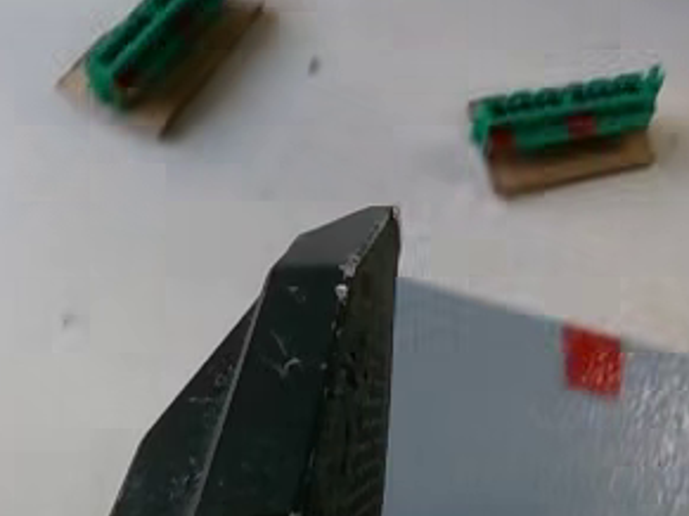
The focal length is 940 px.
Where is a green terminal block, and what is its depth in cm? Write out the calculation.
Location: (133, 57)
Edges: (138, 8), (186, 56)
Span in the image = √((186 − 138)² + (56 − 8)²) = 68 px
Real span ≈ 1.7 cm
Distance = focal length × real span / span in the image = 940 × 1.7 / 68 = 23.5 cm
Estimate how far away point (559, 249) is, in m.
0.223
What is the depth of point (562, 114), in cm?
22.5
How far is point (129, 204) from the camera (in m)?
0.216
